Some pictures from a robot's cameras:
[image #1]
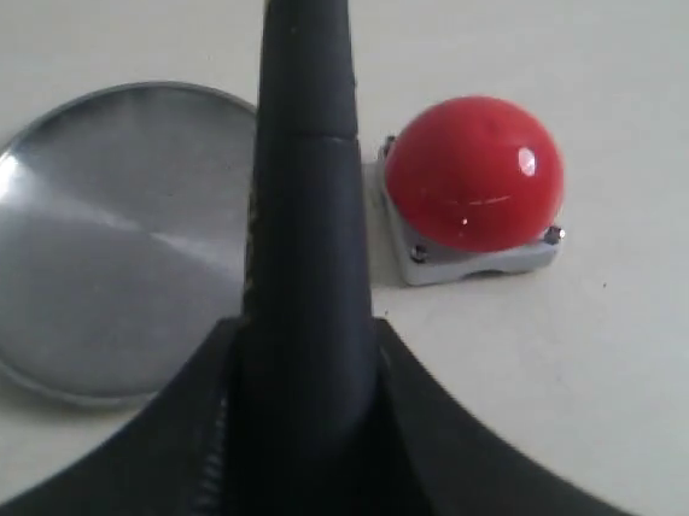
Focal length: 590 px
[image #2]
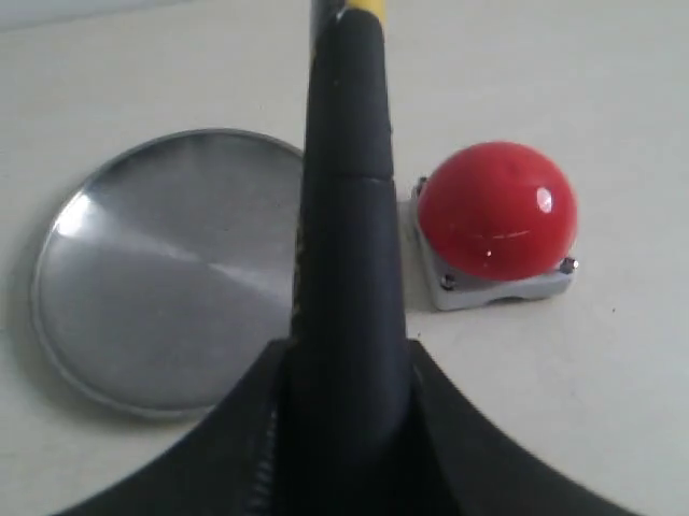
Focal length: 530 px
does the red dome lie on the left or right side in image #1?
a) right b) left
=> a
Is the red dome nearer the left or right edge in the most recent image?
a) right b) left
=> a
